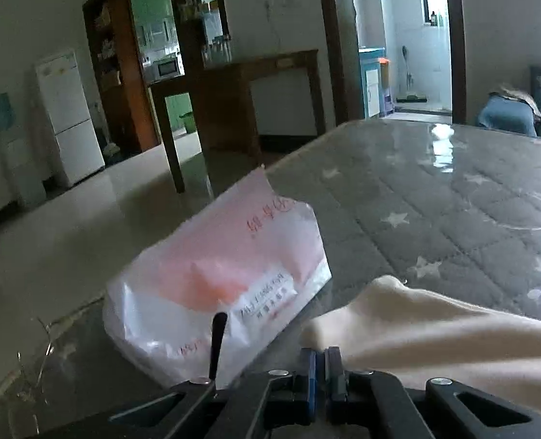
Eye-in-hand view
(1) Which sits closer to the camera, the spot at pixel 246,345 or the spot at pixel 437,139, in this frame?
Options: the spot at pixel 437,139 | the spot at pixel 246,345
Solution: the spot at pixel 246,345
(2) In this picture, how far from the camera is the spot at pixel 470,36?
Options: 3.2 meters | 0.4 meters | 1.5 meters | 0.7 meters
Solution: 1.5 meters
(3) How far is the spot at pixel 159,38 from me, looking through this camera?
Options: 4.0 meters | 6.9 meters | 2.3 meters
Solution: 4.0 meters
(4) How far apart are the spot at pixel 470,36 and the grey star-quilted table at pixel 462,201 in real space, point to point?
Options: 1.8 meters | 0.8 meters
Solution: 1.8 meters
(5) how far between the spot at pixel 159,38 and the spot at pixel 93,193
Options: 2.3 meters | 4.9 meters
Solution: 2.3 meters
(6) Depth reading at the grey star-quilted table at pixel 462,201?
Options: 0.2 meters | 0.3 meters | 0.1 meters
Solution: 0.3 meters
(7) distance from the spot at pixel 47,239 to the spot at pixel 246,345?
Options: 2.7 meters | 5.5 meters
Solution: 2.7 meters
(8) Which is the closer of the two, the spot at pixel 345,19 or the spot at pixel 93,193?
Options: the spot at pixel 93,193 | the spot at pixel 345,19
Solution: the spot at pixel 345,19
